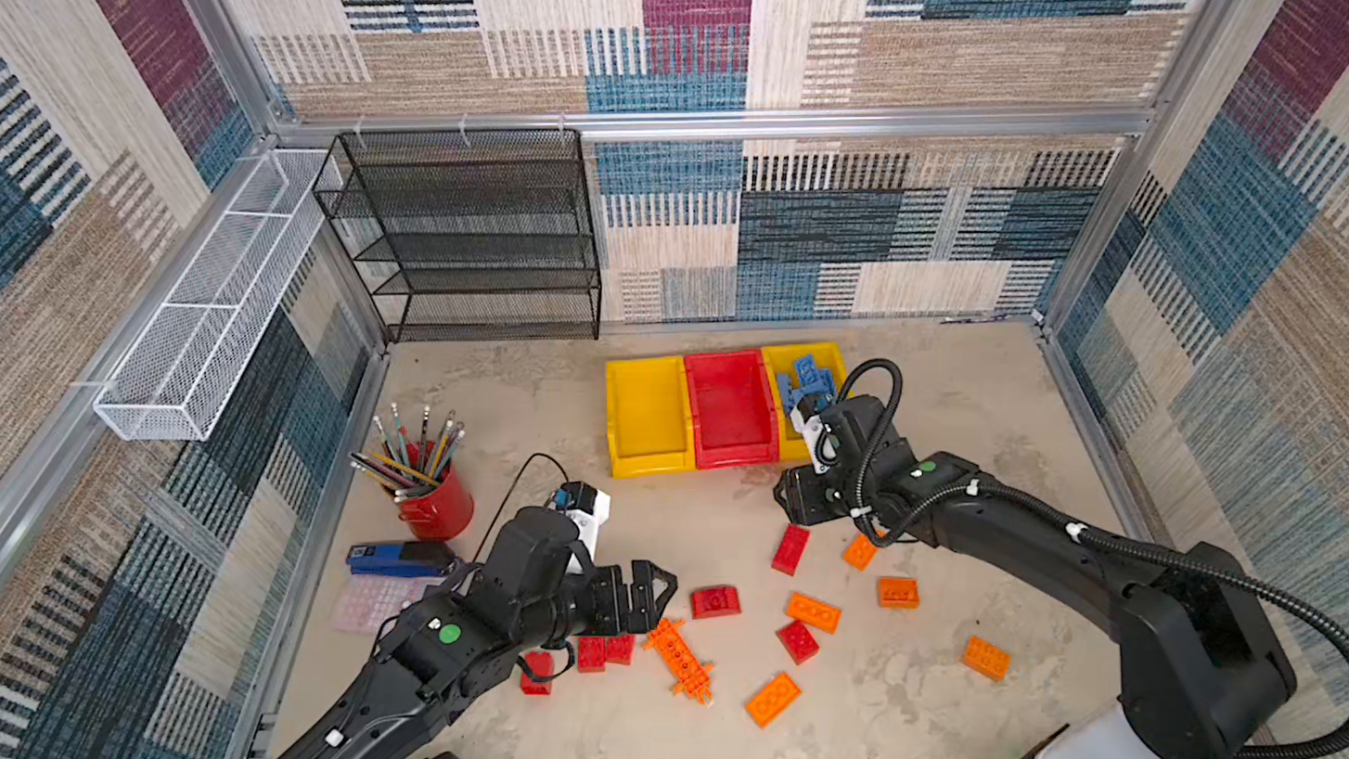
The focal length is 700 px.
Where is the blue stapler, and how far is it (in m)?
(363, 559), 0.924 m
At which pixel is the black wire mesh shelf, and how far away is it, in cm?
(449, 236), 112.4 cm
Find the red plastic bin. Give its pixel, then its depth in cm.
(742, 409), 113.2 cm
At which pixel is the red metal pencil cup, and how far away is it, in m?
(434, 518), 0.913 m
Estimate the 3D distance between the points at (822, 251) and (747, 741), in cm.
74.3
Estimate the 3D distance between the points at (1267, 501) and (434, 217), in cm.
117.2
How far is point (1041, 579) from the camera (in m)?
0.54
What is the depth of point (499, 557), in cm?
56.9
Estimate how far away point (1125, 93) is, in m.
0.95
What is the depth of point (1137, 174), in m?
1.02
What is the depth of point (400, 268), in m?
1.12
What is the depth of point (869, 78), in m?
0.93
